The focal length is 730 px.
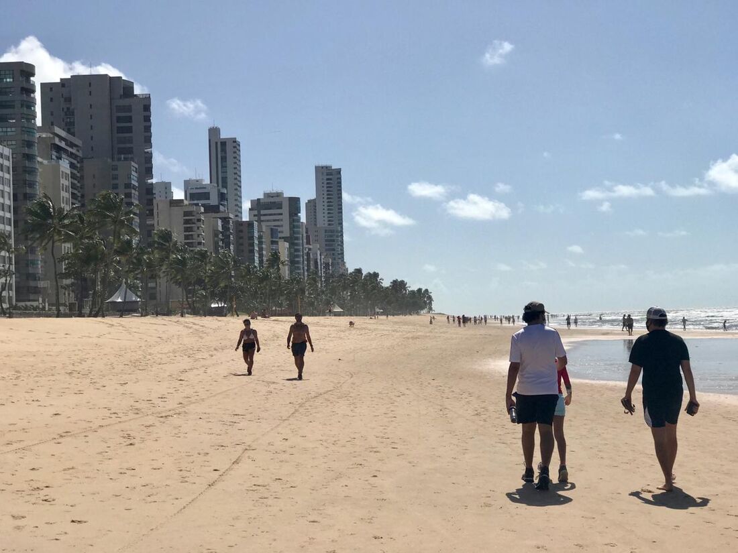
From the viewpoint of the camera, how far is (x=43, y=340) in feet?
88.2

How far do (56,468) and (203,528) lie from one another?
3.07 m

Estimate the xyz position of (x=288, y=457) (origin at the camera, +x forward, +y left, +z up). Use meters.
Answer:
(9.63, 1.06, -2.40)

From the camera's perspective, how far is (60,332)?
103ft

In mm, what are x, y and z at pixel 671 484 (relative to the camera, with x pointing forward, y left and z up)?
(7746, -3226, -2220)

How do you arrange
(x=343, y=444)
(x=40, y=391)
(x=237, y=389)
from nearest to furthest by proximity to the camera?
(x=343, y=444), (x=40, y=391), (x=237, y=389)

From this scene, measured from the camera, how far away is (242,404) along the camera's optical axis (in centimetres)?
1483

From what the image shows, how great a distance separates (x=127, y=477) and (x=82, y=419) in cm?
415

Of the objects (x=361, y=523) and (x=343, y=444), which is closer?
(x=361, y=523)

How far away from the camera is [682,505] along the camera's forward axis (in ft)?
23.7

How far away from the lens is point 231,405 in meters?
14.6

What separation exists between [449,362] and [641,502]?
24795mm

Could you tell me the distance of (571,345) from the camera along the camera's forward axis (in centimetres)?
5538

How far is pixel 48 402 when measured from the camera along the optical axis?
13.4 m

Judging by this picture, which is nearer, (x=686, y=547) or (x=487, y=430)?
(x=686, y=547)

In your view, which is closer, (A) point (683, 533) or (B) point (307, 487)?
(A) point (683, 533)

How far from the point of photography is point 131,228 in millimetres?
71625

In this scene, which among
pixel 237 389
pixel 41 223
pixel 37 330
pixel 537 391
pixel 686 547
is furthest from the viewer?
pixel 41 223

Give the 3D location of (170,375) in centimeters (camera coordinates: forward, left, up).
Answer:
(1997, 546, -273)

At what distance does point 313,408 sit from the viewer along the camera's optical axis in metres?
14.7

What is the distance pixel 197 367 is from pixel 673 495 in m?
17.6

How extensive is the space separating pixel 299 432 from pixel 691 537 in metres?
6.77

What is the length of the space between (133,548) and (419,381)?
16719mm
